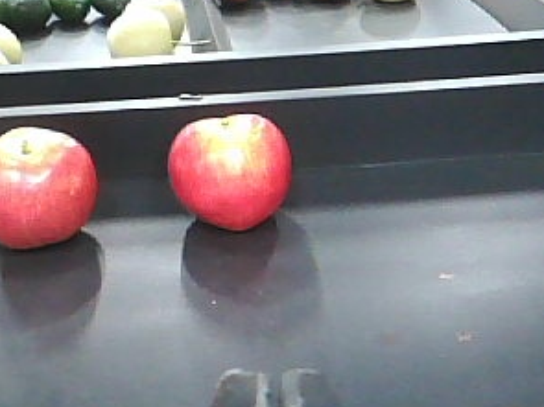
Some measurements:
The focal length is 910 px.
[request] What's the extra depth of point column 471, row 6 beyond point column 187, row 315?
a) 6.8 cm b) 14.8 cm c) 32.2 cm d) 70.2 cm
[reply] d
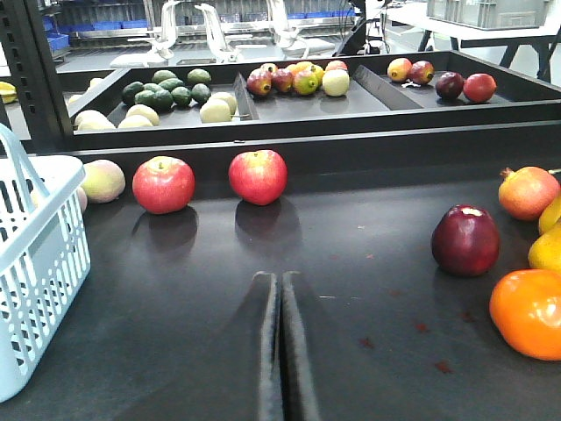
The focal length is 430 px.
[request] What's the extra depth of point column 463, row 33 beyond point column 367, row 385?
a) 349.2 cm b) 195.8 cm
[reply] b
